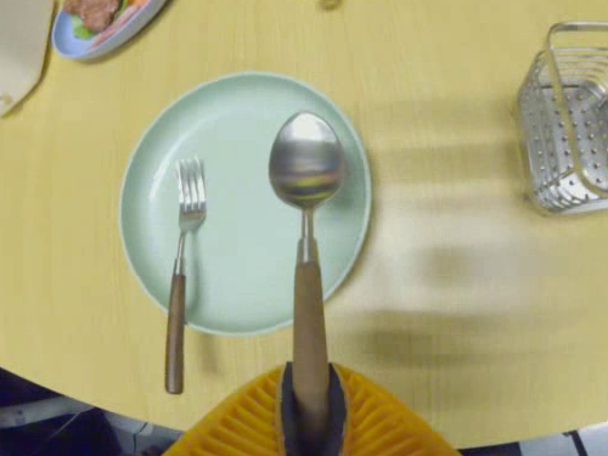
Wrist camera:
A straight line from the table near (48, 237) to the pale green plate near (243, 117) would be 27 cm long.
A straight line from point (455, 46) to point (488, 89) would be 5 cm long.
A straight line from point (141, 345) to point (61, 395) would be 117 cm long.
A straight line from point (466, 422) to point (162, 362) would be 24 cm long.
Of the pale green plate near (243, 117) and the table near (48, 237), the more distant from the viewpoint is the table.
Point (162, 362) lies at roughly 30 cm from the camera.
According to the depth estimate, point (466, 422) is 22 cm from the camera.
